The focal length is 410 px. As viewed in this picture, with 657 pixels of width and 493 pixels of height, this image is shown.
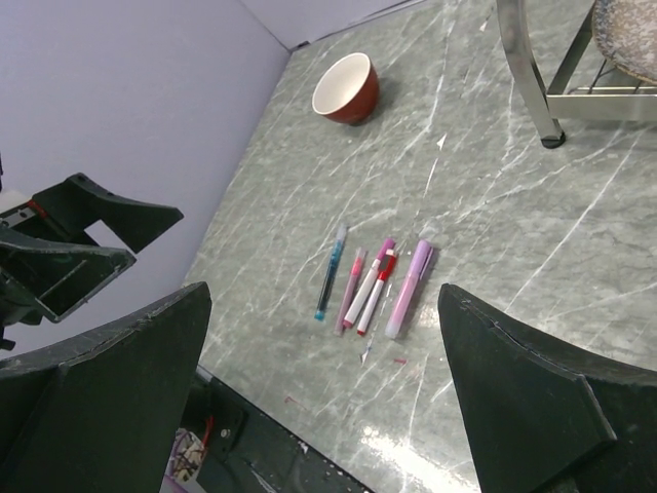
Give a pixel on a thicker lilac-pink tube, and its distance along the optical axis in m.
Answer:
(409, 289), 0.453 m

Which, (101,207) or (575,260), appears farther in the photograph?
(101,207)

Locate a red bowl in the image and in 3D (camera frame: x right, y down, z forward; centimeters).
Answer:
[345, 87], at (1.5, -26.4, 67.8)

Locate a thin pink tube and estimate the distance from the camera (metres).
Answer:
(349, 291), 0.524 metres

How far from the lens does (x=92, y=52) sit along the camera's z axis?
0.709 meters

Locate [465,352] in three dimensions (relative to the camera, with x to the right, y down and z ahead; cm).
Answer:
(3.9, 3.2, 12.0)

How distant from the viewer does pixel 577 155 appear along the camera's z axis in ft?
1.349

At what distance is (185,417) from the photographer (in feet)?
1.850

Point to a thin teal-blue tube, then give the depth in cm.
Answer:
(331, 273), 56.2 cm

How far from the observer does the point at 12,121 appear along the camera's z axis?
25.29 inches

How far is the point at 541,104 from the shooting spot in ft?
1.267

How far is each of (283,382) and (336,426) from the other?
0.108 metres

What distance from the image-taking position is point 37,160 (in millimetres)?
668

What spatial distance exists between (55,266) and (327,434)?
328 mm

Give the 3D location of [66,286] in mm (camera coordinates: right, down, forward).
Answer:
(-220, 34, 325)

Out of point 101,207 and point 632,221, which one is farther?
point 101,207

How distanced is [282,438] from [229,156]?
2.041 ft

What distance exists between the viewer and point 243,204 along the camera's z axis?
803mm

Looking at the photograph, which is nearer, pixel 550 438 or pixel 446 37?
pixel 550 438

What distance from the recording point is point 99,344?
8.8 cm

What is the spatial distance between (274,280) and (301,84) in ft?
1.486
